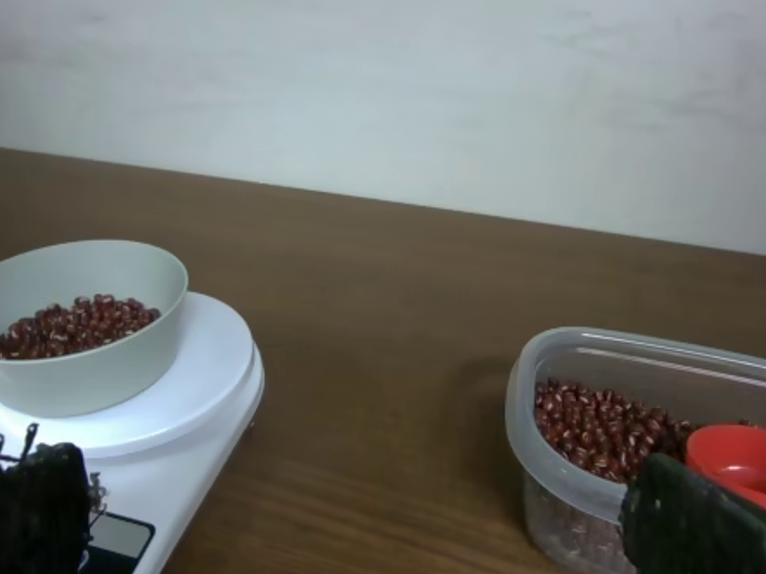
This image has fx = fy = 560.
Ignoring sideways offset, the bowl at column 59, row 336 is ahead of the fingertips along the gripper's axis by 0.20 meters.
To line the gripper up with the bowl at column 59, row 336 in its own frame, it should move 0.18 meters to the left and 0.09 meters down.
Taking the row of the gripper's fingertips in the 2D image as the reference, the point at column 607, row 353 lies above it.
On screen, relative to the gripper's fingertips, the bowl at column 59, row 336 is higher.
